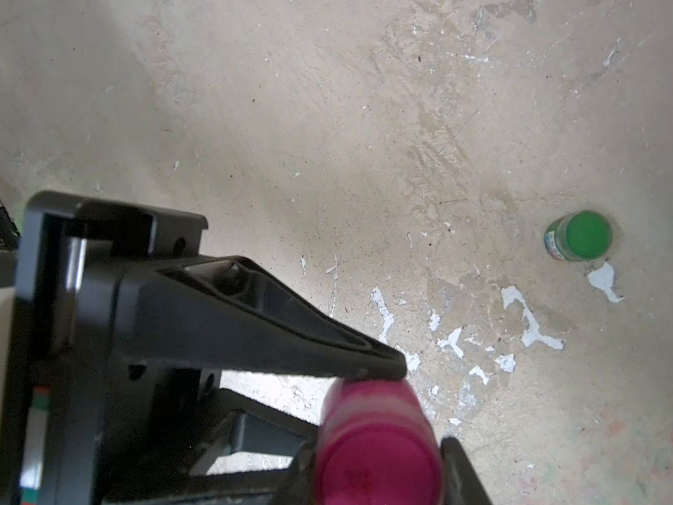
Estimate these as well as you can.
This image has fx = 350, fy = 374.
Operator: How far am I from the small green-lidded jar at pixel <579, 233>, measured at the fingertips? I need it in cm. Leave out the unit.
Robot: 21.9
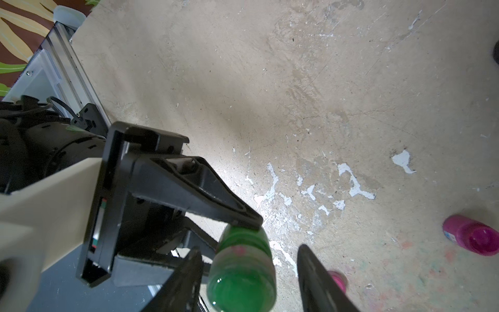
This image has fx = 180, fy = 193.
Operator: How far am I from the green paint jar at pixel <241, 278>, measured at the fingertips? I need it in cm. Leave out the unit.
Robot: 1.6
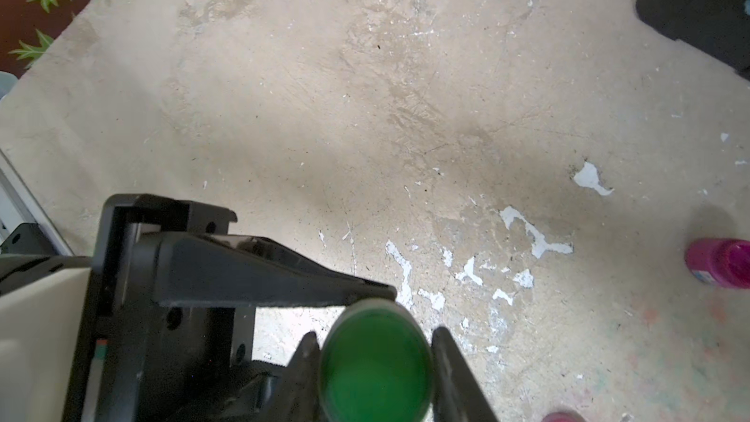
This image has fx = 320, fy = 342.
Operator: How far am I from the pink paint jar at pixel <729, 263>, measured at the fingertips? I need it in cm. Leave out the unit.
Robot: 28.4
